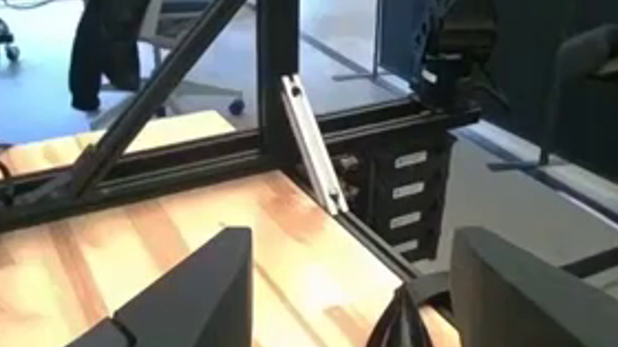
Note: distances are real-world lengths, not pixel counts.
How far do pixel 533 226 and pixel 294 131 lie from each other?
1674mm

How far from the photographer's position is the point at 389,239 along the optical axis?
89.4 centimetres

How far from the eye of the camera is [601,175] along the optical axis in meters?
2.45

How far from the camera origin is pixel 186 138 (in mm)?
846

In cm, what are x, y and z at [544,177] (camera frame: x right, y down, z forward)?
(81.1, 1.3, 249.7)

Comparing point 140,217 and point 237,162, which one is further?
point 237,162

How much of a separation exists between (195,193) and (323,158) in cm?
13.9

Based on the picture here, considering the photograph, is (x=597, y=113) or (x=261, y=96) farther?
(x=597, y=113)

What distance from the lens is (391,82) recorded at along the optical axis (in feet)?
10.98

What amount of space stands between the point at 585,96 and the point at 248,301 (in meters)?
2.52

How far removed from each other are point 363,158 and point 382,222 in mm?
91

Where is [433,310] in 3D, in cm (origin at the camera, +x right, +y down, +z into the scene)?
(10.0, 10.9, 58.4)

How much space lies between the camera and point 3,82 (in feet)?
10.25

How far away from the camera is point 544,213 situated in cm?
232.0

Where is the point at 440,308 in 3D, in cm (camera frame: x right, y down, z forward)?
(10.6, 10.8, 58.8)

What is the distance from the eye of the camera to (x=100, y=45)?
7.745 ft

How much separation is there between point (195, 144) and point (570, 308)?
751 mm

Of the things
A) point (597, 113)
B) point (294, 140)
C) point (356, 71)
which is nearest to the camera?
point (294, 140)

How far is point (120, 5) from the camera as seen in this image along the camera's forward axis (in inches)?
91.23

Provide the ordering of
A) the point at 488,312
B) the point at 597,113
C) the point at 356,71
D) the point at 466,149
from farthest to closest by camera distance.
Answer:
1. the point at 356,71
2. the point at 466,149
3. the point at 597,113
4. the point at 488,312

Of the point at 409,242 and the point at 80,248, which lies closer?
the point at 80,248

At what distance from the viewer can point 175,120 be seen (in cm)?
89.2

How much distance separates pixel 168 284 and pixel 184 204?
64.8cm
